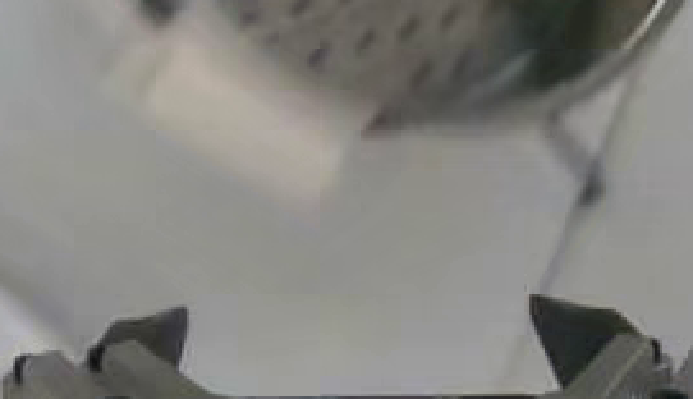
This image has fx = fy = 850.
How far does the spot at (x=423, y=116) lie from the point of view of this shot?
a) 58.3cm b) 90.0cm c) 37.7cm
c
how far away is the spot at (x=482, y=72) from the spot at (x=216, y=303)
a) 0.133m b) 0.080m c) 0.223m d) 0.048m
c
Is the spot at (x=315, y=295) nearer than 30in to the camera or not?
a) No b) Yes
b
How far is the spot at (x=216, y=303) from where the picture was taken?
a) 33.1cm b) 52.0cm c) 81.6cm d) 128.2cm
b
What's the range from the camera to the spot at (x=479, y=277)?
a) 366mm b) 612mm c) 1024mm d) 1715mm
b
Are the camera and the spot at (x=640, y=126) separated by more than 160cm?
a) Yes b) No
b
